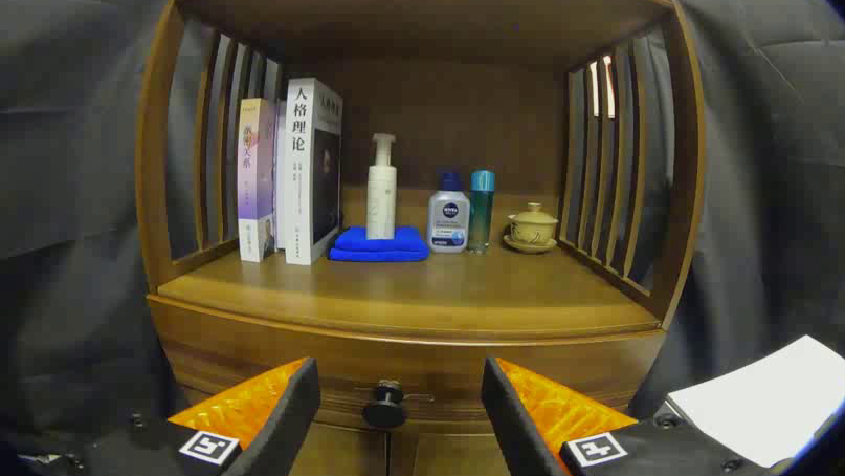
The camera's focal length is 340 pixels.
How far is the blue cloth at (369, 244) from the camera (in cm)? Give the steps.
Physical size ≈ 12.2 cm
Edge pixels: (333, 244), (425, 244)
Size in the image = 425 − 333 = 92 px
Distance from the camera = focal length × physical size ÷ size in the image = 340 × 12.2 ÷ 92 = 45.1 cm
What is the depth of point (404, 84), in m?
0.559
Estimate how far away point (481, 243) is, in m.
0.508
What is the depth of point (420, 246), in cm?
45.6
